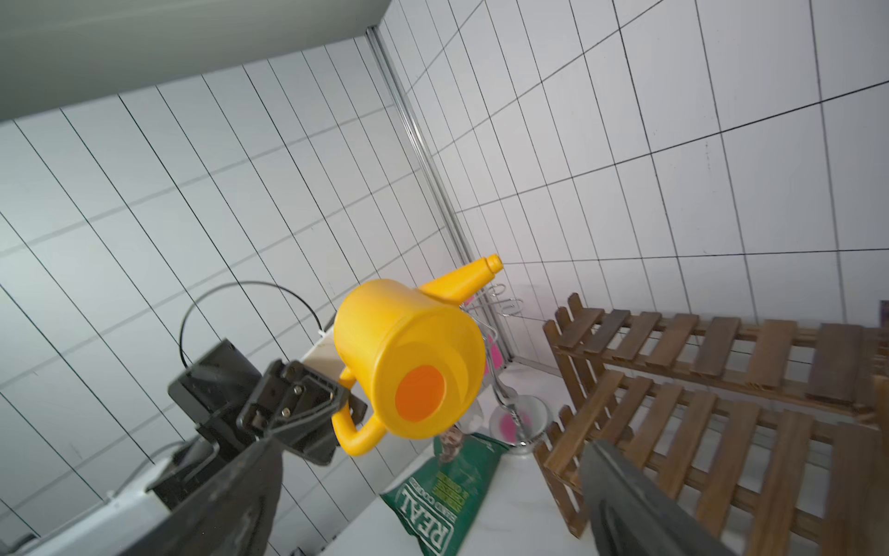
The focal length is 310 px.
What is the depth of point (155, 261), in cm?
58.9
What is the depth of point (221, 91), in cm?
64.0
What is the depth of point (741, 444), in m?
0.360
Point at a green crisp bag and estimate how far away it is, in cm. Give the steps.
Location: (436, 501)
Opposite edges: (413, 473), (479, 507)
Span in pixels = sqrt((479 - 413)^2 + (507 - 473)^2) = 74 px
True span ≈ 14.5 cm
Distance = focal length * true span / span in pixels = 310 * 14.5 / 74 = 60.7 cm
